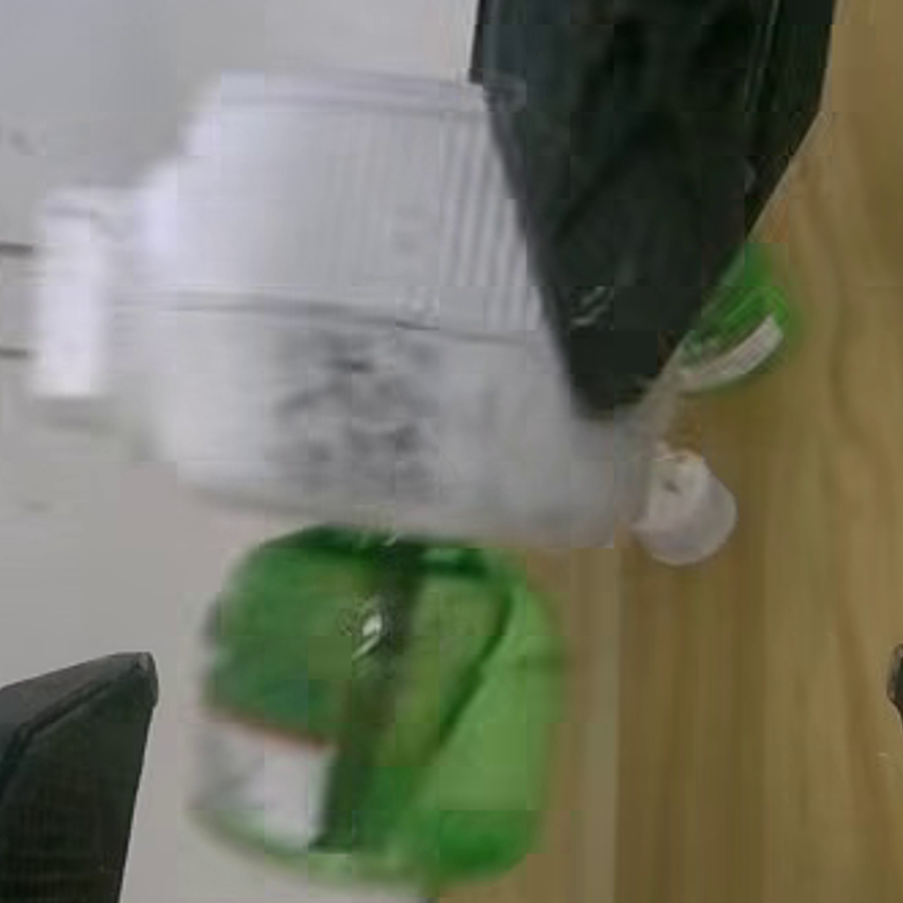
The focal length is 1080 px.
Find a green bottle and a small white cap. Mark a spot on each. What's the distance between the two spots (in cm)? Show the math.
Green bottle: pixel (380, 686), depth ~ 11.5 cm
Small white cap: pixel (686, 525), depth ~ 28.8 cm
Gap across the image ~ 7.7 cm
Depth gap = 28.8 - 11.5 = 17.3 cm
Distance = sqrt(gap across the image**2 + depth gap**2) = sqrt(7.7**2 + 17.3**2) = 18.9 cm
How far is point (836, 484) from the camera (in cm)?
27.5
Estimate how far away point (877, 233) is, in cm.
30.9
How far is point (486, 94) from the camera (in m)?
0.10
